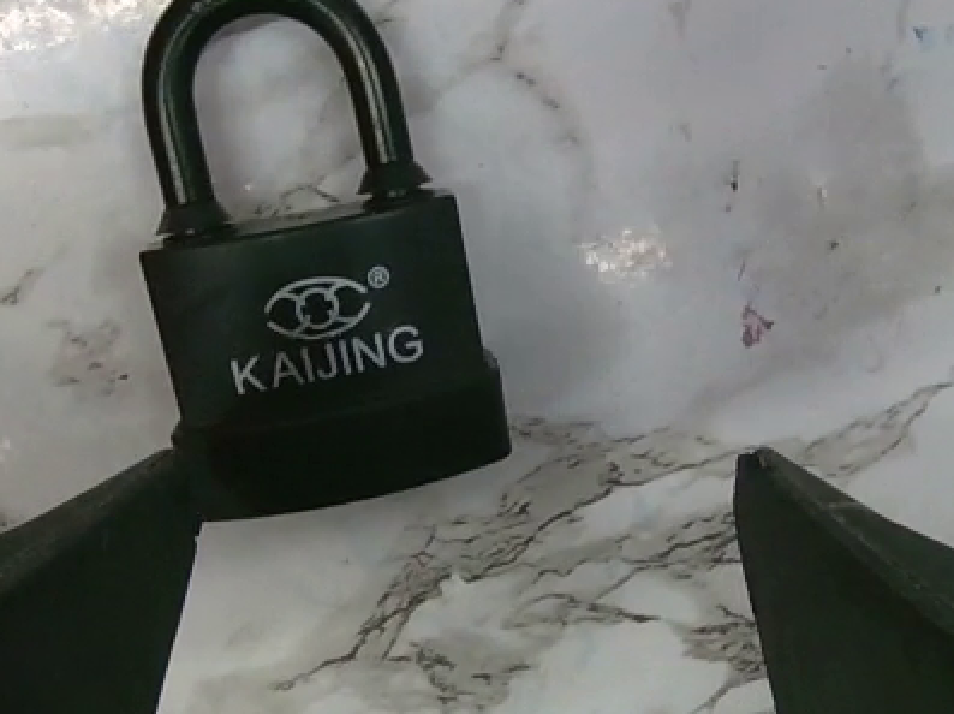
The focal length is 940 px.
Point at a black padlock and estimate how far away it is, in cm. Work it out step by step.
Pixel: (332, 369)
Endpoints: (142, 265), (455, 199)
Size in the image = √((455 − 142)² + (265 − 199)²) = 320 px
Real size ≈ 5.2 cm
Depth = focal length × real size ÷ size in the image = 940 × 5.2 ÷ 320 = 15.3 cm
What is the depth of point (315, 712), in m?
0.205
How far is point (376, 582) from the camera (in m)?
0.198
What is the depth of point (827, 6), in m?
0.176
